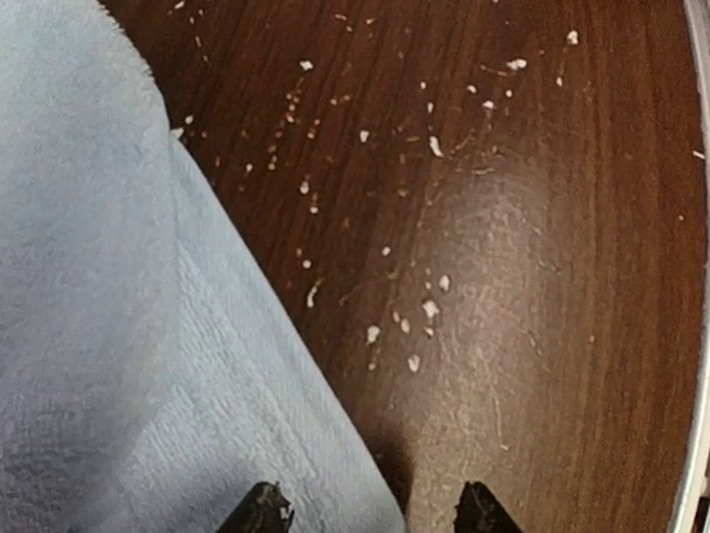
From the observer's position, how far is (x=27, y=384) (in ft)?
0.269

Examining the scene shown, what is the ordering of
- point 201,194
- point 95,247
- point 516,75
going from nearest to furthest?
point 95,247, point 201,194, point 516,75

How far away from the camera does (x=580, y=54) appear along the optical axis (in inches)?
5.94

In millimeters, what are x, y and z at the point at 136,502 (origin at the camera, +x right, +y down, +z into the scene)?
(-52, 56, 96)

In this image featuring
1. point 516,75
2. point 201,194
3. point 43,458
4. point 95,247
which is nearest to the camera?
point 43,458

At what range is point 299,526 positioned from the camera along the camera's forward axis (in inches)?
4.16

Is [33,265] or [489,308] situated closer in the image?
[33,265]

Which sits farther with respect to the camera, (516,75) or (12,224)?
(516,75)

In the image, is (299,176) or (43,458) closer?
(43,458)

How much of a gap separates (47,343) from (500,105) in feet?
0.465

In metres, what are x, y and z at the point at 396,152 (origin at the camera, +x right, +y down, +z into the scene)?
(0.012, -0.032, 0.133)

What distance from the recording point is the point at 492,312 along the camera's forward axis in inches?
5.03

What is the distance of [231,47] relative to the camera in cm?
13.2

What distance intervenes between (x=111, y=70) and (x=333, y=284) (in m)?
0.088

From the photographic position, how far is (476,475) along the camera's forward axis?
0.390 feet

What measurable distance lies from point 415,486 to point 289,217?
0.079m

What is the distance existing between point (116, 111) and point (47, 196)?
3.0 cm

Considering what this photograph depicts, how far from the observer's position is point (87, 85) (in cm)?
11.2

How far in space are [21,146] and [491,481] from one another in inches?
6.11

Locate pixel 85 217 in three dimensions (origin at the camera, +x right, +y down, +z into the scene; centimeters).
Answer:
(-6.4, -1.1, 10.2)

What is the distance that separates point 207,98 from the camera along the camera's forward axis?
0.421 feet

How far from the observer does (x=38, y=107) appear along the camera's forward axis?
4.17 inches

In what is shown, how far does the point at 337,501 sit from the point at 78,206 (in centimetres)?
9.6
